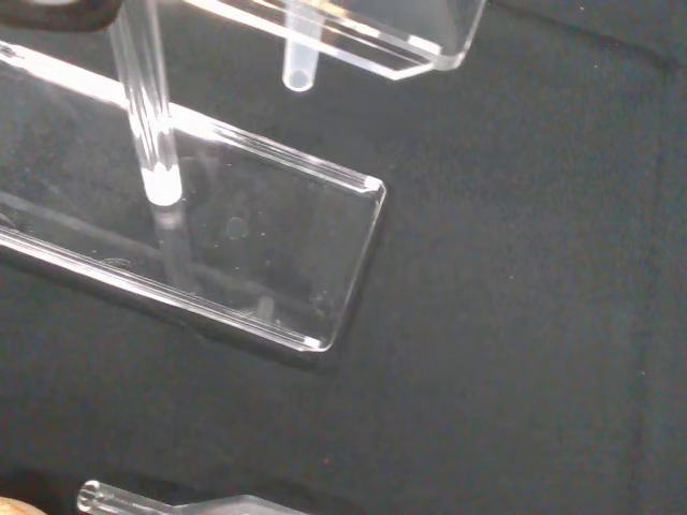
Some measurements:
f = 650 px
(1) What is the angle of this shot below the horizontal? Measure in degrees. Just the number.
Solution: 64
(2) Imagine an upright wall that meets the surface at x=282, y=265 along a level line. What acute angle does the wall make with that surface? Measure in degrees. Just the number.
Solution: 90
